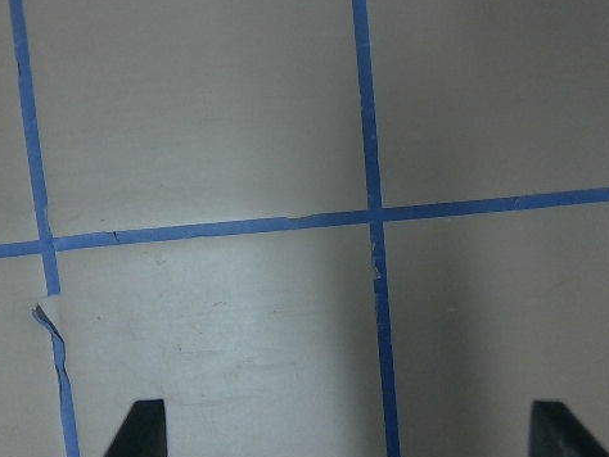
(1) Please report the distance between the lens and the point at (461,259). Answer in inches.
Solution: 17.2 inches.
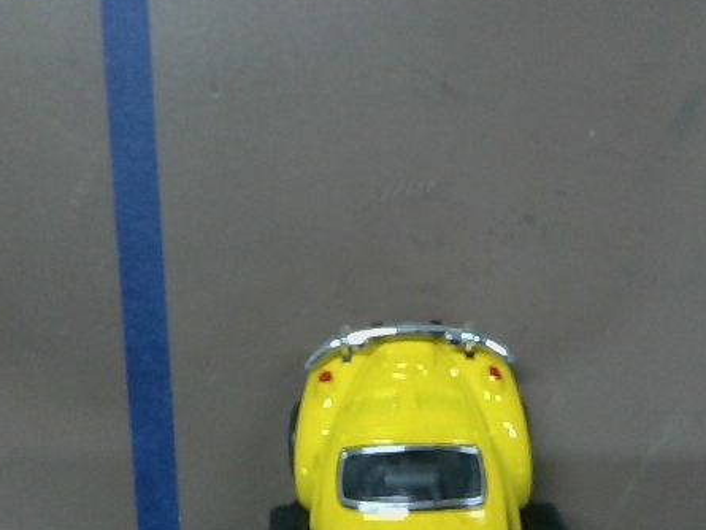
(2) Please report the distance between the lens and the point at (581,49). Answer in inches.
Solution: 5.9 inches.
